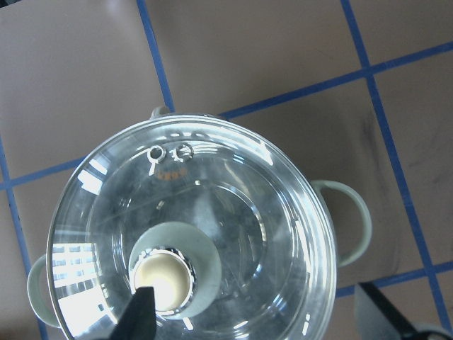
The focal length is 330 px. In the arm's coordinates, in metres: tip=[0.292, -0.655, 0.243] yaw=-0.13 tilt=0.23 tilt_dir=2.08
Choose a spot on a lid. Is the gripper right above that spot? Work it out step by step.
Lid: at (159, 203)
Spot straight below the gripper: (264, 244)
Error right in the picture ≈ -0.106 m
Error up in the picture ≈ 0.042 m
Picture right, in the arm's axes = (cos(yaw), sin(yaw)) = (cos(-0.13), sin(-0.13)) = (0.992, -0.130)
Picture up, in the arm's axes = (-sin(yaw), cos(yaw)) = (0.130, 0.992)
Move = error right × picture right + error up × picture up = -0.106 × (0.992, -0.130) + 0.042 × (0.130, 0.992) = (-0.100, 0.055) m
New position = tip + move = (0.292, -0.655) + (-0.100, 0.055) = (0.192, -0.600) m
Length of the move = √((-0.100)² + 0.055²) = 0.114 m
Lined up (within 0.02 m)? 0.114 ≥ 0.02, so no
